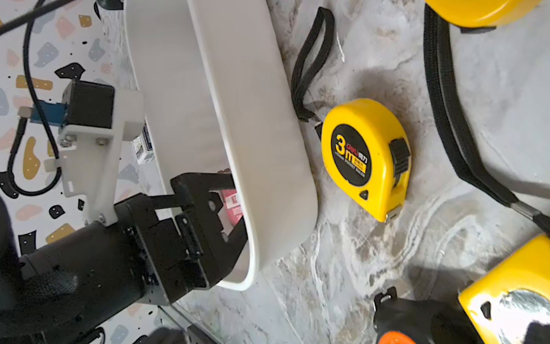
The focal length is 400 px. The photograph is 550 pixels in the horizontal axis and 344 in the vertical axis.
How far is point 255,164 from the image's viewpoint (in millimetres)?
266

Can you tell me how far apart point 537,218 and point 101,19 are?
837mm

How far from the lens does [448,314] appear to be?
20.1cm

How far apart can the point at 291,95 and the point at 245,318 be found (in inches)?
11.75

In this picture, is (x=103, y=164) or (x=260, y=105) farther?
(x=103, y=164)

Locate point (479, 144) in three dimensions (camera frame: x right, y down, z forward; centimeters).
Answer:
(9.8, -1.2, 17.6)

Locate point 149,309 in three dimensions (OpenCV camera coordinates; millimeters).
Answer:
(-231, 244, 888)

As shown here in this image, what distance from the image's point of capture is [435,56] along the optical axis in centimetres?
17.8

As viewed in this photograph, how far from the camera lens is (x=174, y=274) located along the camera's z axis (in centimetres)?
27.2

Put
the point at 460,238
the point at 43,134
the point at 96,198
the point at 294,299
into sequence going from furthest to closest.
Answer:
the point at 43,134, the point at 294,299, the point at 96,198, the point at 460,238

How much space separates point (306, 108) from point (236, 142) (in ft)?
0.201

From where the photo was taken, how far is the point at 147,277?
28.1cm

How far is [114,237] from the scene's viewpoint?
0.923 feet

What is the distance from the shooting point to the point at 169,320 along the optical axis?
2.751 feet

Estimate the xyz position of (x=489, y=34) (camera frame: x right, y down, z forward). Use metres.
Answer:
(0.094, -0.056, 0.156)

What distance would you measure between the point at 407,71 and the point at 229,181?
147 mm

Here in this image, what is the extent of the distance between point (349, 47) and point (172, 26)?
8.70 inches

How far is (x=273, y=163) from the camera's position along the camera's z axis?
27.6cm

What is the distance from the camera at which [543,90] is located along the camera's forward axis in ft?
0.469

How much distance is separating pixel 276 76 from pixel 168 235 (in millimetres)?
120

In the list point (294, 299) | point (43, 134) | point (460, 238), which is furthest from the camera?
point (43, 134)

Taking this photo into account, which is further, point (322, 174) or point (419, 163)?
point (322, 174)
